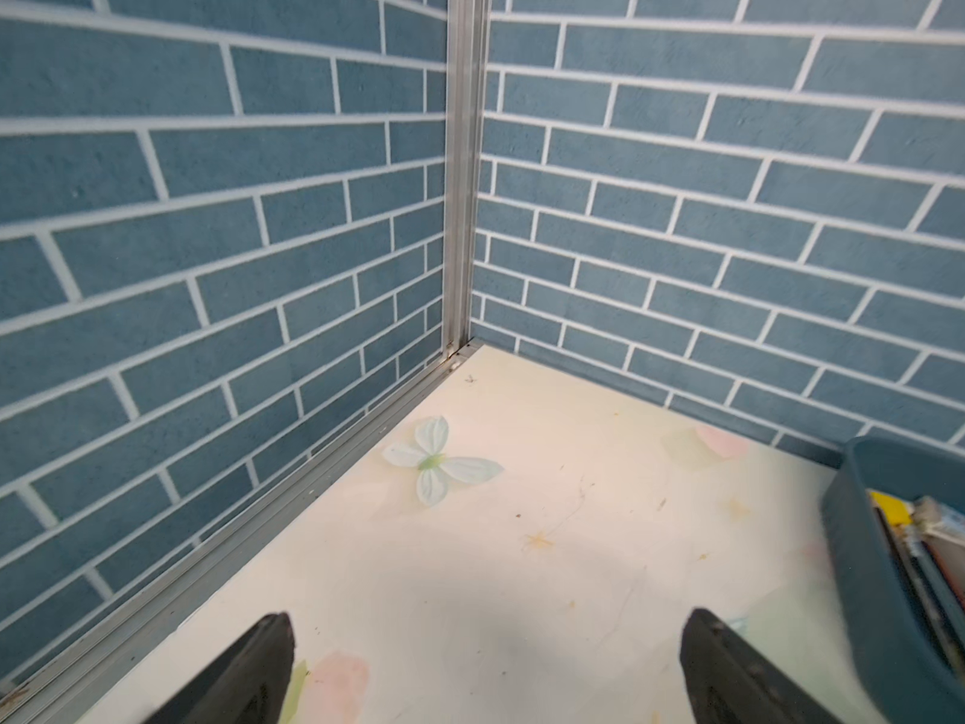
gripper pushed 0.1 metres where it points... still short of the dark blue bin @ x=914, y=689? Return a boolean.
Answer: False
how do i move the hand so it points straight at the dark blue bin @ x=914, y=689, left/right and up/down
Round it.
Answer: Right 0.25 metres, down 0.16 metres.
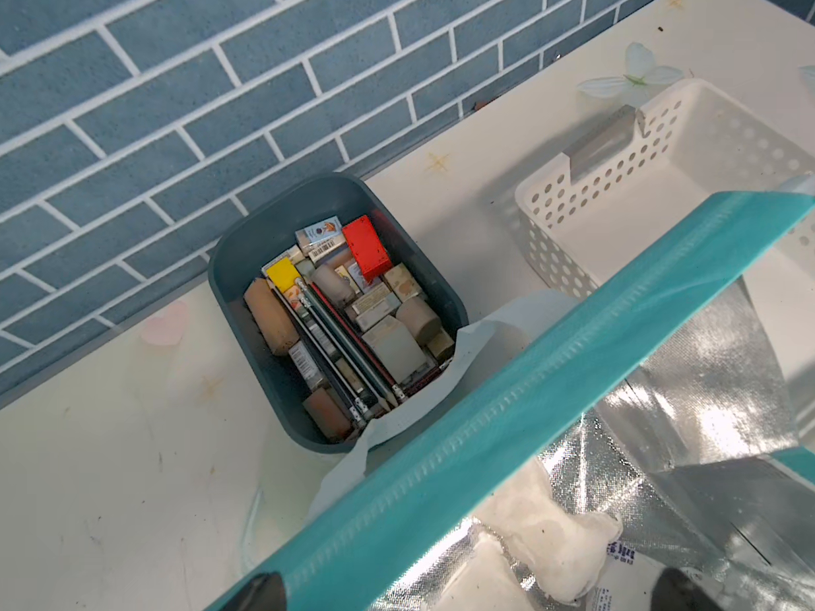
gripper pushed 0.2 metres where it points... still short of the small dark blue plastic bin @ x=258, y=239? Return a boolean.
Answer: True
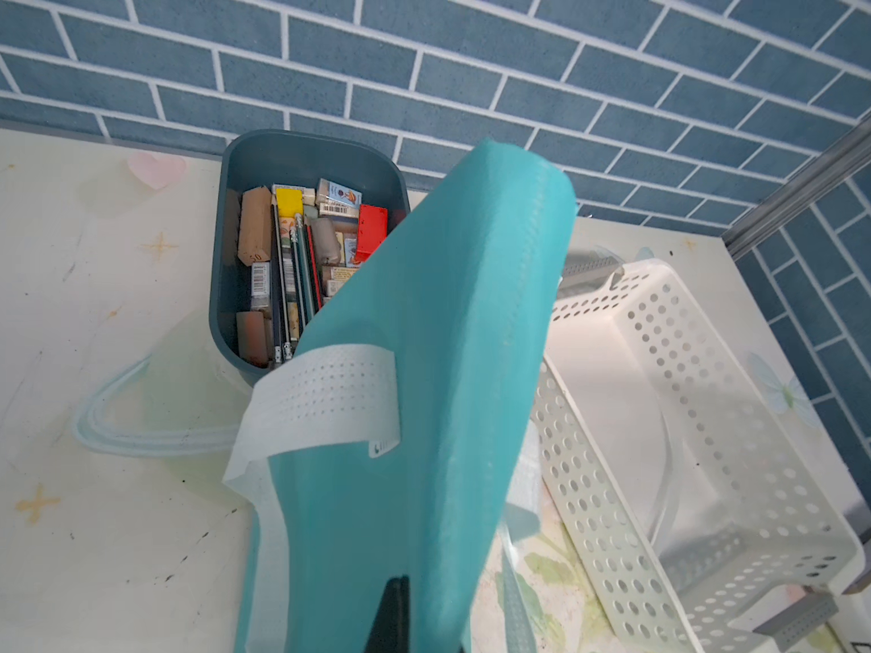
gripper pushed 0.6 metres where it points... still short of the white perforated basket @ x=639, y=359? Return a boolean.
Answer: False
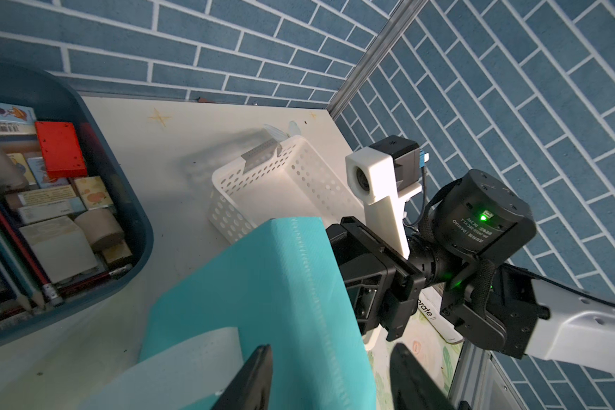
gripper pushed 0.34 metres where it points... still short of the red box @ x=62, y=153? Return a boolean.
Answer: False
